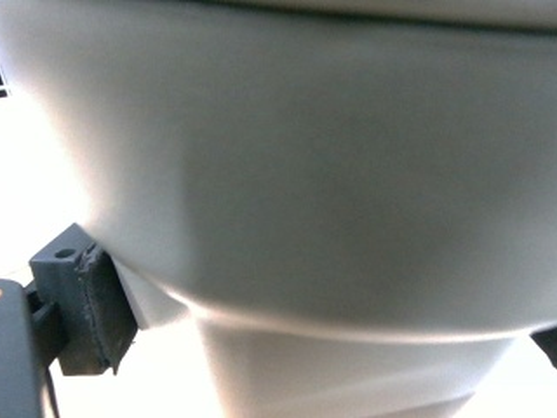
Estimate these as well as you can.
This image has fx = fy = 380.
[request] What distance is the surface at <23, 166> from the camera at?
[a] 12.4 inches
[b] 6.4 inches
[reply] [a] 12.4 inches
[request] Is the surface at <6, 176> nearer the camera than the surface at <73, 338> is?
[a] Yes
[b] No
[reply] [b] No
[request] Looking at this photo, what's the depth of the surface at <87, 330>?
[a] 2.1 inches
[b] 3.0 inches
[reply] [b] 3.0 inches
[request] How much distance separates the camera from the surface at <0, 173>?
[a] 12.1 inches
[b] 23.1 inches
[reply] [a] 12.1 inches
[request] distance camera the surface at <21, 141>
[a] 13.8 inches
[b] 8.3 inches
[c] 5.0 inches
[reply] [a] 13.8 inches
